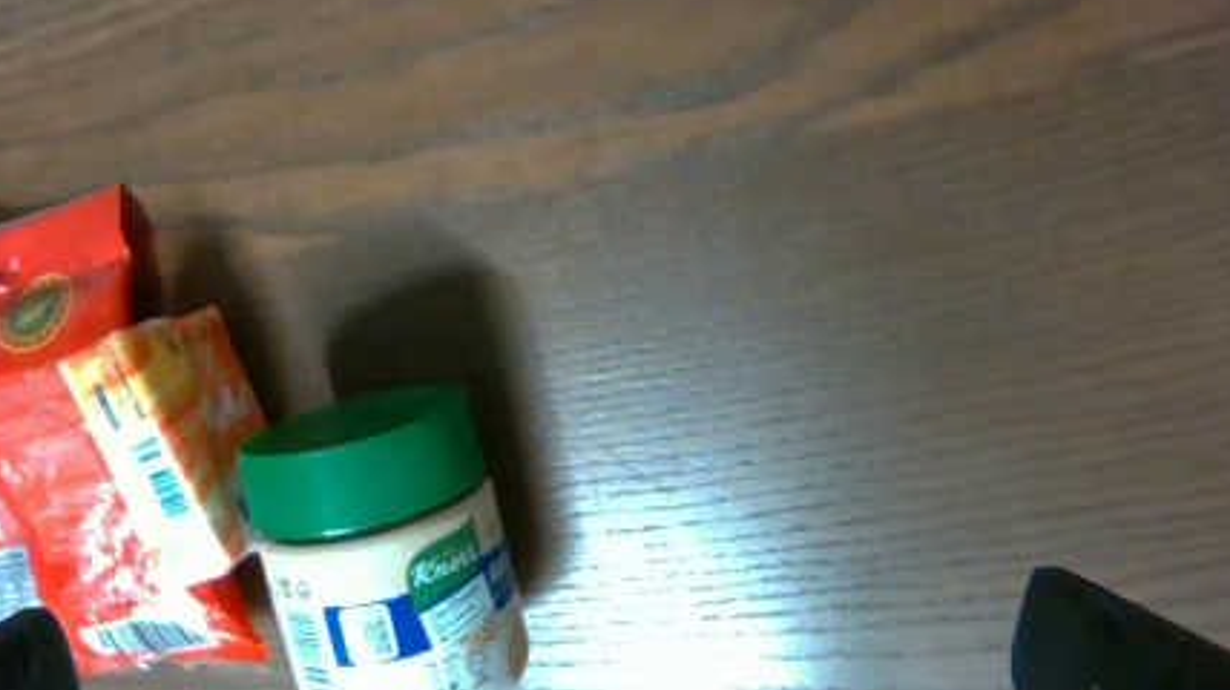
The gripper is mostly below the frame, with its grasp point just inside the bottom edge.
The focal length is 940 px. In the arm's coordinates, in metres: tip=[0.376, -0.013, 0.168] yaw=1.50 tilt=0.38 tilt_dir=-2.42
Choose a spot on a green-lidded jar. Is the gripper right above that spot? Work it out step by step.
Green-lidded jar: at (366, 481)
Going straight down, the gripper lands at: (695, 354)
Gap right in the image ~ -0.073 m
Gap up in the image ~ -0.026 m
Image right, in the arm's axes = (cos(yaw), sin(yaw)) = (cos(1.50), sin(1.50)) = (0.071, 0.997)
Image up, in the arm's axes = (-sin(yaw), cos(yaw)) = (-0.997, 0.071)
Move = gap right * image right + gap up * image up = -0.073 * (0.071, 0.997) + (-0.026) * (-0.997, 0.071) = (0.021, -0.075) m
Goal = tip + move = (0.376, -0.013) + (0.021, -0.075) = (0.397, -0.088) m
Distance to move = sqrt(0.021**2 + (-0.075)**2) = 0.078 m
Lined up (within 0.02 m)? 0.078 >= 0.02, so no
